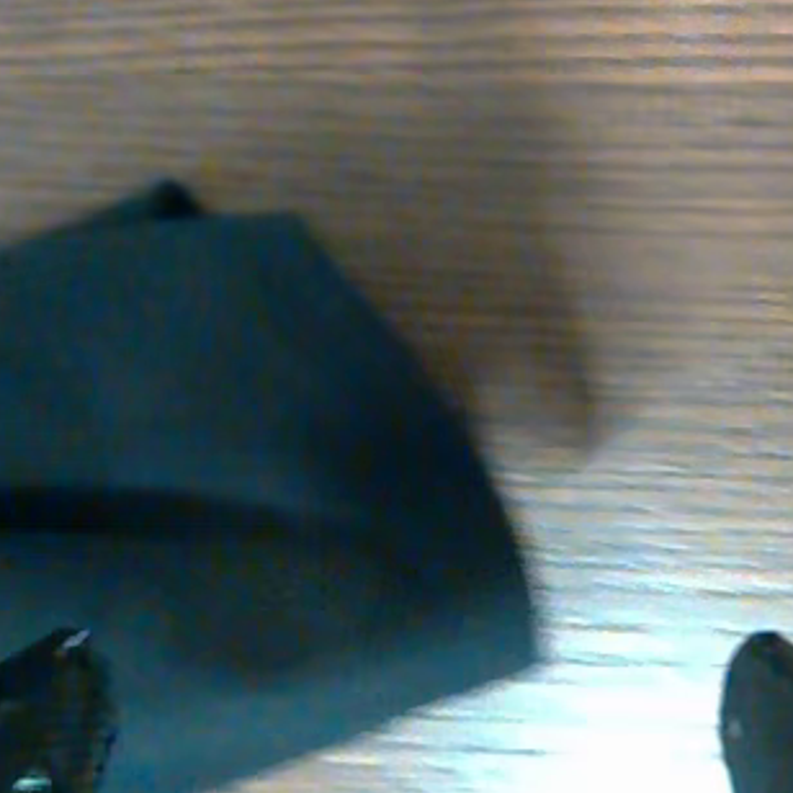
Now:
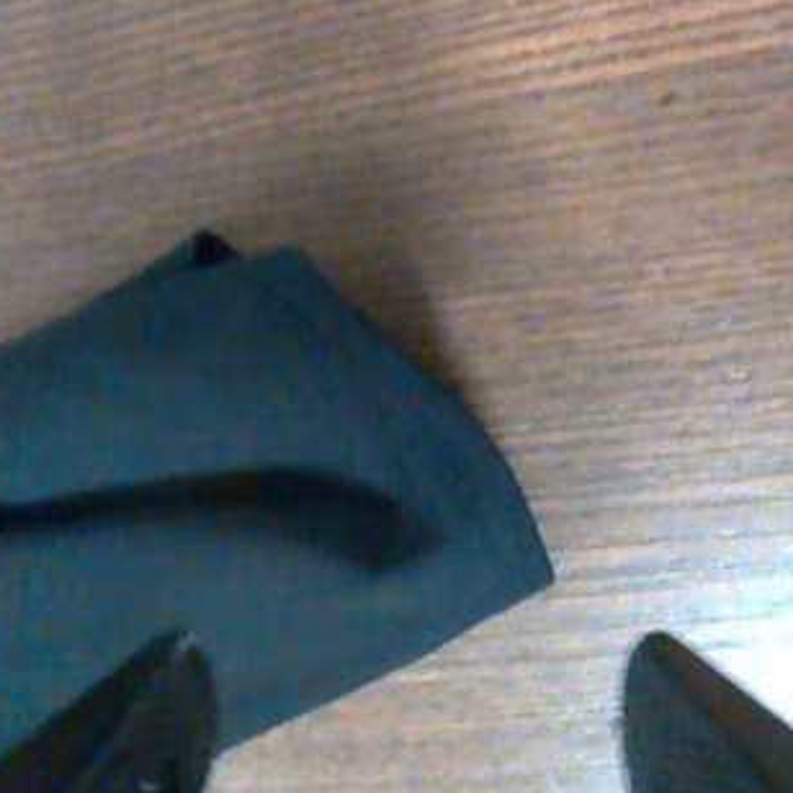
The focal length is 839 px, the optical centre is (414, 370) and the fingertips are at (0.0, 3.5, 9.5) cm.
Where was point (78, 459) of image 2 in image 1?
out of view
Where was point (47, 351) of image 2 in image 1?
out of view
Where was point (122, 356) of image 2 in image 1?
[39, 319]
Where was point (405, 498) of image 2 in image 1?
[378, 547]
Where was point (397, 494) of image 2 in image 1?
[364, 535]
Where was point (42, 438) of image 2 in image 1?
out of view
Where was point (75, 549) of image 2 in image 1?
out of view
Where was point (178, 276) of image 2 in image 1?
[128, 229]
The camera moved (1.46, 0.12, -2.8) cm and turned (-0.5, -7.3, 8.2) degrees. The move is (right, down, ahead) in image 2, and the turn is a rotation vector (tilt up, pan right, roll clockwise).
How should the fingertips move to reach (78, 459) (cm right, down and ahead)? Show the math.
Same point in image 1: out of view, so can't triangulate
Estimated depth ~ 14.5 cm
Right of the camera = (x - centre x) * depth / focal length = (78 - 414) * 14.5 / 839 = -5.8 cm
Down from the camera = (y - centre y) * depth / focal length = (459 - 370) * 14.5 / 839 = 1.5 cm
From the fingertips = (right, down, depth) - fingertips = (-5.8, 1.5, 14.5) - (0.0, 3.5, 9.5) = (-5.8, -2.0, 5.0) cm
Would the fingertips close on that exact spot? no
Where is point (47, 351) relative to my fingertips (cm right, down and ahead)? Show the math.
Same point in image 1: out of view, so can't triangulate
Estimated depth ~ 15.1 cm
Right of the camera = (x - centre x) * depth / focal length = (47 - 414) * 15.1 / 839 = -6.6 cm
Down from the camera = (y - centre y) * depth / focal length = (351 - 370) * 15.1 / 839 = -0.3 cm
From the fingertips = (right, down, depth) - fingertips = (-6.6, -0.3, 15.1) - (0.0, 3.5, 9.5) = (-6.6, -3.8, 5.6) cm
Would the fingertips close on that exact spot? no
